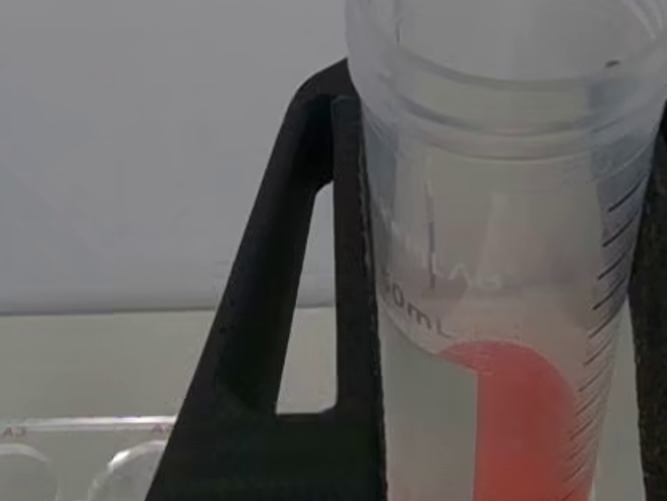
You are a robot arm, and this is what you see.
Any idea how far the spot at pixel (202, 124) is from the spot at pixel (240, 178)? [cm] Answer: 2.6 cm
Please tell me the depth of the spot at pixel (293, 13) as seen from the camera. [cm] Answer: 30.5 cm
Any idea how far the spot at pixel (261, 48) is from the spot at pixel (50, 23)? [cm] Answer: 6.4 cm
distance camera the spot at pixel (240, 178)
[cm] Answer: 35.4 cm
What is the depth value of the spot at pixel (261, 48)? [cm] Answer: 31.5 cm
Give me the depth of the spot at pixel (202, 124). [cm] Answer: 33.8 cm
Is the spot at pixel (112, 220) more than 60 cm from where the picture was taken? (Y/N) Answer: N
